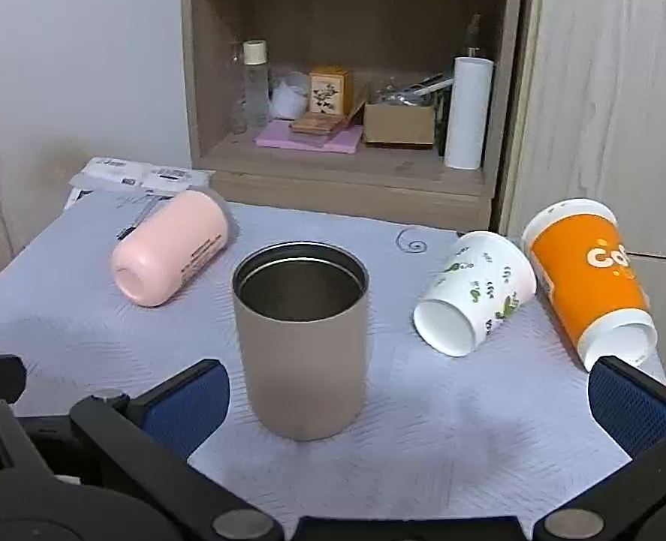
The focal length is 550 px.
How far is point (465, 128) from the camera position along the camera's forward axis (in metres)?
0.82

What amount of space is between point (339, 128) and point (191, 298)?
55.6cm

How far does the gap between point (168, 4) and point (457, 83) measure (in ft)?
2.22

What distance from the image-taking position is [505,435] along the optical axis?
333 millimetres

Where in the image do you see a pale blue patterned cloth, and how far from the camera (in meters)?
(475,437), 0.332 meters

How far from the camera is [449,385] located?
37.2cm

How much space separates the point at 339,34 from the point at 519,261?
73.6 cm

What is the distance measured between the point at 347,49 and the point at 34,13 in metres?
0.81

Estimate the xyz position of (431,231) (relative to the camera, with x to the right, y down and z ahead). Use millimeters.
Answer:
(95, -38, 538)

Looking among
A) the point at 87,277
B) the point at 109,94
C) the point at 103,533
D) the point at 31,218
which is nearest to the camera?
the point at 103,533

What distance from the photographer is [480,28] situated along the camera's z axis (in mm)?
890

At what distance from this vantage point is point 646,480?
0.199ft

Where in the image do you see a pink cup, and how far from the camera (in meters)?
(171,256), 0.423 meters

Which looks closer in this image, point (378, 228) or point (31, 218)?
point (378, 228)

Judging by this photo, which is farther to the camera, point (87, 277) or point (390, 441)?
point (87, 277)

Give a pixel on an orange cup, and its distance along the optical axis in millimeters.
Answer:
[592, 284], 372 millimeters

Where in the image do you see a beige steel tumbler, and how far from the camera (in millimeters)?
(302, 340), 280 millimeters

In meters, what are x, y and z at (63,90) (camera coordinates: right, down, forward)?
(-0.686, -0.432, 1.235)

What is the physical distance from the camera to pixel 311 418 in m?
0.32

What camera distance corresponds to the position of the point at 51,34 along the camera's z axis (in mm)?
1157

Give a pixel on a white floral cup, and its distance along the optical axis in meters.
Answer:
(475,295), 0.374 meters

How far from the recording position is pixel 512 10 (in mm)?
648
